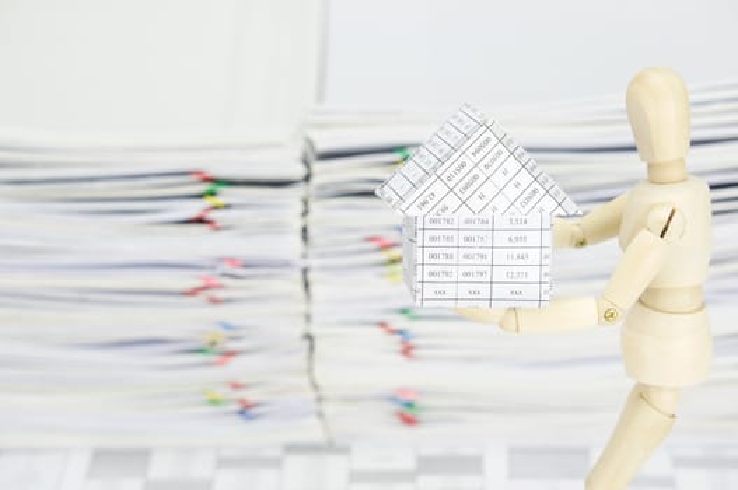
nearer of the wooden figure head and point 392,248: The wooden figure head
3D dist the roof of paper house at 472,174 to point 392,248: 0.233 m
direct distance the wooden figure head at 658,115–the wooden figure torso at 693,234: 0.054 m
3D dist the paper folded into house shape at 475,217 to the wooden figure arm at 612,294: 0.068 m
